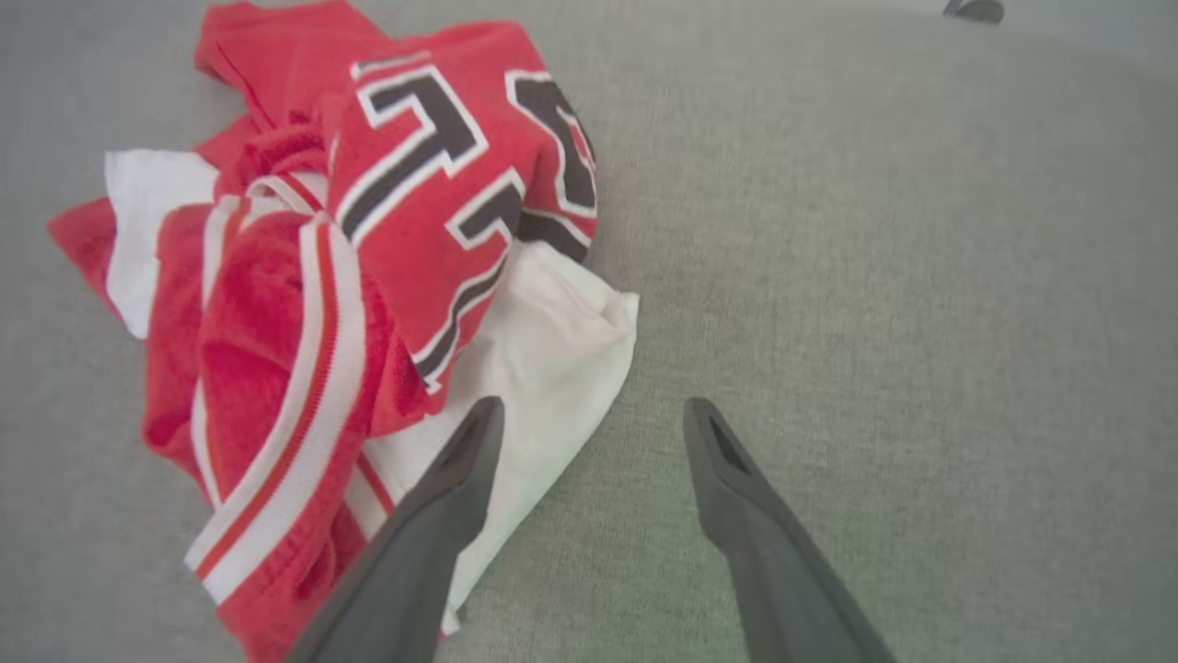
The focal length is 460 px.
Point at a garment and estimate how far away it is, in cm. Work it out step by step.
Pixel: (292, 265)
Edges: (147, 396), (596, 210)
Apparent span = sqrt((596 - 147)**2 + (396 - 210)**2) = 486 px
Real span ~ 13.9 cm
Distance = focal length * real span / apparent span = 460 * 13.9 / 486 = 13.2 cm
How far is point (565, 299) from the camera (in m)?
0.14
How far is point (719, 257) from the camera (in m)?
0.18
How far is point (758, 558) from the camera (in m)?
0.07
